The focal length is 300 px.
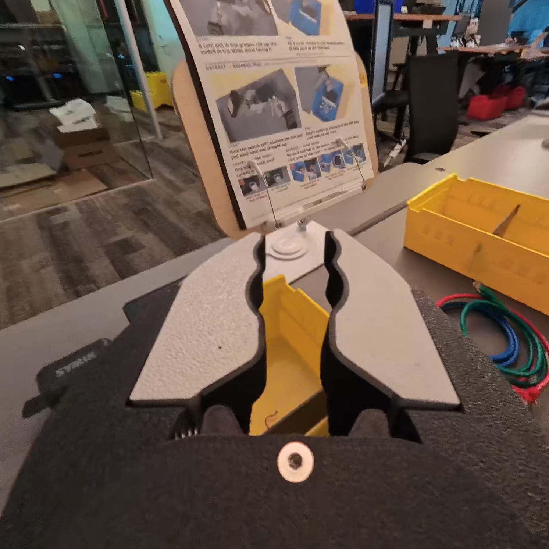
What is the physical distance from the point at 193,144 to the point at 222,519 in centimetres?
37.1

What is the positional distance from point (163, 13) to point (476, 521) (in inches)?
203.45

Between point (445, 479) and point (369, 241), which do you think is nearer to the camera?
point (445, 479)

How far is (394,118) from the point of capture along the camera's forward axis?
378.4 centimetres

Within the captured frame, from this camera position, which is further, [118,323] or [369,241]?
[369,241]

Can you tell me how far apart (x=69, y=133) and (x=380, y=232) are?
124.69 inches

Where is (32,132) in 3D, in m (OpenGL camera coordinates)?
(-3.117, 1.874, -4.026)

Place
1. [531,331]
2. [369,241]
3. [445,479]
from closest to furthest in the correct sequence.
[445,479], [531,331], [369,241]

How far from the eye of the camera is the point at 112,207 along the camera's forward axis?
92.05 inches

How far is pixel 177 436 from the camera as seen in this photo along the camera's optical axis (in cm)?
6.3

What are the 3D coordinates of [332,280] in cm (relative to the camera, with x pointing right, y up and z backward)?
(2.1, -0.1, -10.4)

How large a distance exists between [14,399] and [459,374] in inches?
19.80

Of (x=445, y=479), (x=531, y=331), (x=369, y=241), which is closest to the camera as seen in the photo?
(x=445, y=479)

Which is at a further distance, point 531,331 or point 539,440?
point 531,331

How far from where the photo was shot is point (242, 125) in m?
0.376

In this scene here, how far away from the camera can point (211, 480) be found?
0.051 meters

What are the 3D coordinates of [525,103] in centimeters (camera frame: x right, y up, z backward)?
(411.5, 280.2, -429.7)

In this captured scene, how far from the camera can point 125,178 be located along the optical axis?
9.006 feet

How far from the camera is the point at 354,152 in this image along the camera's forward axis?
491mm

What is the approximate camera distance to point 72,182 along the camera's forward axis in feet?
8.981

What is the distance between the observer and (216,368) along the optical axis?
0.072 metres

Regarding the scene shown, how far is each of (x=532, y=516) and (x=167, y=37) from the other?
5.176 meters

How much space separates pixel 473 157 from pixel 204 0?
1.125m
